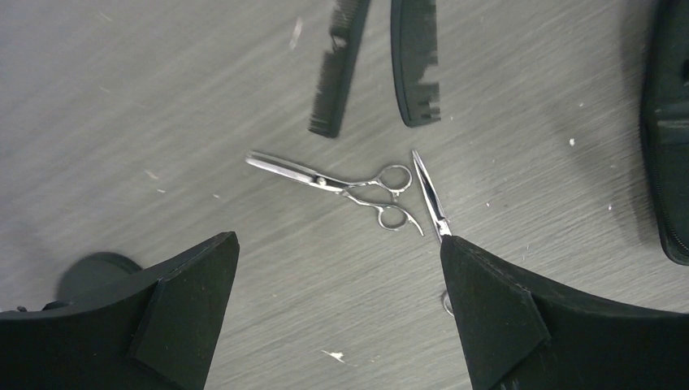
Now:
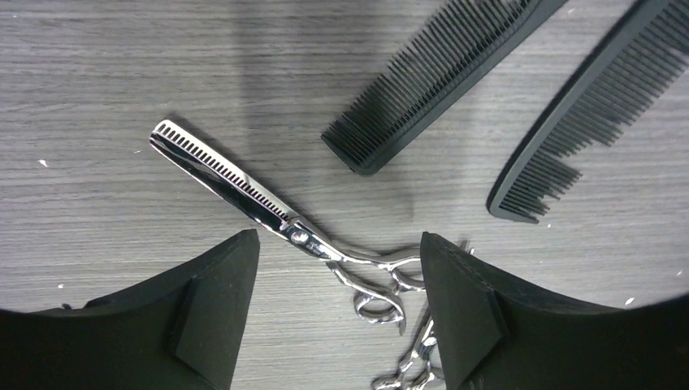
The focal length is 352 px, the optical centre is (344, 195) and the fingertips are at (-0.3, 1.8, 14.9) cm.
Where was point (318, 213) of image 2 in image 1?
[328, 168]
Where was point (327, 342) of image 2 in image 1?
[383, 266]
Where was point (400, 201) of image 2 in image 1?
[361, 144]
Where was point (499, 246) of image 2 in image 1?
[434, 144]
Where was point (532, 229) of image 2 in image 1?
[443, 125]
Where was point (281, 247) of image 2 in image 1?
[321, 198]
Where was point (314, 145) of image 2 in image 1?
[308, 135]
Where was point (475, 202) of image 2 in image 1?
[399, 125]
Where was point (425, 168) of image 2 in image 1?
[361, 121]
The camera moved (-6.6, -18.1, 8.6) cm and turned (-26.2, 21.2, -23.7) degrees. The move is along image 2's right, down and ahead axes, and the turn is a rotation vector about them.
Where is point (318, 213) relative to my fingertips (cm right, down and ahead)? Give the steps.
Match in image 1: (328, 168)
Lens distortion: small
Without the rotation = (328, 168) rotated by (26.2, -21.2, 23.7) degrees = (232, -59)
Shift in y = -59 − 213 = -272 px
Pixels from centre = -59 − 195 = -254 px
Depth = (focal length × move down − pixels from centre × move ahead) / shift = (352 × (-18.1) − (-254) × 8.6) / (-272) = (-6371.2 − (-2184.4)) / (-272) = -4186.8 / (-272) = 15.4 cm
Right of the camera = (x − centre x) × depth / focal length = (318 − 344) × 15.4 / 352 = -1.1 cm
Down from the camera = (y − centre y) × depth / focal length = (213 − 195) × 15.4 / 352 = 0.8 cm
From the fingertips = (right, down, depth) − fingertips = (-1.1, 0.8, 15.4) − (-0.3, 1.8, 14.9) = (-0.8, -1.0, 0.5) cm
Between the fingers? maybe
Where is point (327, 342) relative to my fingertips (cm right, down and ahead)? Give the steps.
Match in image 1: (383, 266)
Lens distortion: small
Without the rotation = (383, 266) rotated by (26.2, -21.2, 23.7) degrees = (253, 86)
Shift in y = 86 − 342 = -256 px
Pixels from centre = 86 − 195 = -109 px
Depth = (focal length × move down − pixels from centre × move ahead) / shift = (352 × (-18.1) − (-109) × 8.6) / (-256) = (-6371.2 − (-937.4)) / (-256) = -5433.8 / (-256) = 21.2 cm
Right of the camera = (x − centre x) × depth / focal length = (327 − 344) × 21.2 / 352 = -1.0 cm
Down from the camera = (y − centre y) × depth / focal length = (342 − 195) × 21.2 / 352 = 8.9 cm
From the fingertips = (right, down, depth) − fingertips = (-1.0, 8.9, 21.2) − (-0.3, 1.8, 14.9) = (-0.7, 7.1, 6.3) cm
Between the fingers? no
